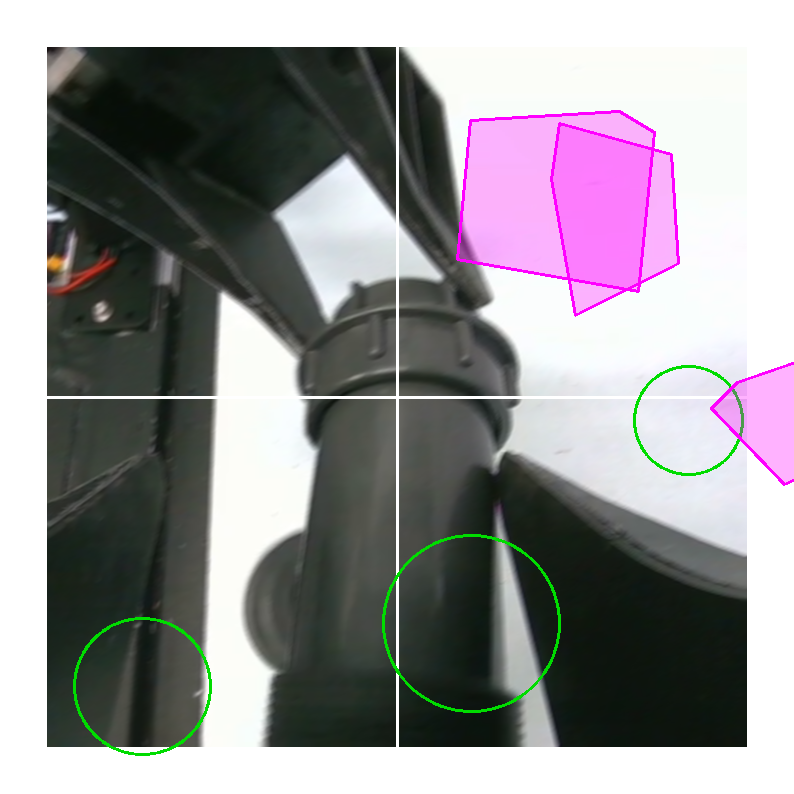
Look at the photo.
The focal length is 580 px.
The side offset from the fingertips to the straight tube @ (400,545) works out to 1.8 cm to the right.
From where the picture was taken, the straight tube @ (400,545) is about 12.8 cm away.
